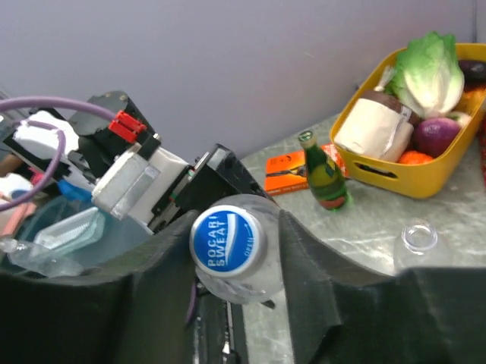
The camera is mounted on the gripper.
From the camera's view, the bottle at column 326, row 181 is on which side of the cap at column 228, row 239: left or right?
Right.
If the cap at column 228, row 239 were nudged slightly to the left from the camera's view, would the cap at column 228, row 239 and the bottle at column 326, row 181 end up closer together or further apart?
Further apart.
If the bottle at column 326, row 181 and the cap at column 228, row 239 swapped places, would the bottle at column 326, row 181 end up farther from the camera than it is now?
No.
